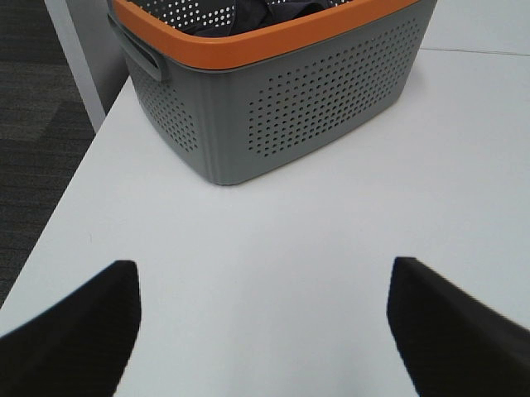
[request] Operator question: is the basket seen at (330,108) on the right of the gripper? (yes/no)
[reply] Yes
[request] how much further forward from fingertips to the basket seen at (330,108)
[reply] 365 mm more.
